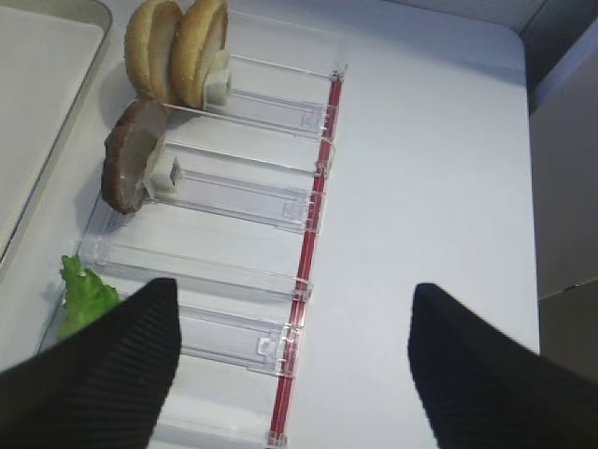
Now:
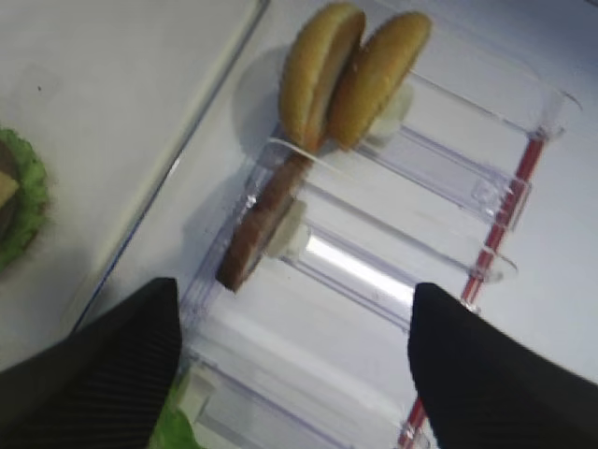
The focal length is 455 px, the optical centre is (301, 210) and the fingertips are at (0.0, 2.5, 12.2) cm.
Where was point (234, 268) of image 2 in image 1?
[113, 174]
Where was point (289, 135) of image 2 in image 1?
[140, 90]
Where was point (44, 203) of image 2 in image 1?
out of view
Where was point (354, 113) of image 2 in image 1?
[183, 61]
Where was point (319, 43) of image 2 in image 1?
[144, 17]
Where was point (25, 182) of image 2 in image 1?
out of view
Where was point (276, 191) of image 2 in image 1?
[132, 111]
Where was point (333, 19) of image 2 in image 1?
[152, 3]
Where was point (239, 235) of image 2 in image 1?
[110, 144]
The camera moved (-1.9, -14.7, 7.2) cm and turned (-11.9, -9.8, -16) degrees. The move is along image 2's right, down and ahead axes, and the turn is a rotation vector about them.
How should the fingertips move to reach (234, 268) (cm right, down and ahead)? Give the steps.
Match in image 1: (113, 174)
Lens distortion: small
Without the rotation = (113, 174) rotated by (11.9, 9.8, 16) degrees = (221, 41)
Disparity in y = 41 - 268 = -227 px
Pixels from centre = 41 - 210 = -169 px
Depth = (focal length * move down - pixels from centre * move ahead) / disparity = (455 * (-14.7) - (-169) * 7.2) / (-227) = (-6688.5 - (-1216.8)) / (-227) = -5471.7 / (-227) = 24.1 cm
Right of the camera = (x - centre x) * depth / focal length = (234 - 301) * 24.1 / 455 = -3.5 cm
Down from the camera = (y - centre y) * depth / focal length = (268 - 210) * 24.1 / 455 = 3.1 cm
From the fingertips = (right, down, depth) - fingertips = (-3.5, 3.1, 24.1) - (0.0, 2.5, 12.2) = (-3.5, 0.6, 11.9) cm
Between the fingers? no
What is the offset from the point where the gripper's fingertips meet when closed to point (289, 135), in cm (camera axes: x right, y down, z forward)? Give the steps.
Match in image 1: (140, 90)
Lens distortion: small
Without the rotation = (140, 90) rotated by (11.9, 9.8, 16) degrees = (266, -43)
Disparity in y = -43 - 135 = -178 px
Pixels from centre = -43 - 210 = -253 px
Depth = (focal length * move down - pixels from centre * move ahead) / disparity = (455 * (-14.7) - (-253) * 7.2) / (-178) = (-6688.5 - (-1821.6)) / (-178) = -4866.9 / (-178) = 27.3 cm
Right of the camera = (x - centre x) * depth / focal length = (289 - 301) * 27.3 / 455 = -0.7 cm
Down from the camera = (y - centre y) * depth / focal length = (135 - 210) * 27.3 / 455 = -4.5 cm
From the fingertips = (right, down, depth) - fingertips = (-0.7, -4.5, 27.3) - (0.0, 2.5, 12.2) = (-0.7, -7.0, 15.1) cm
Between the fingers? no
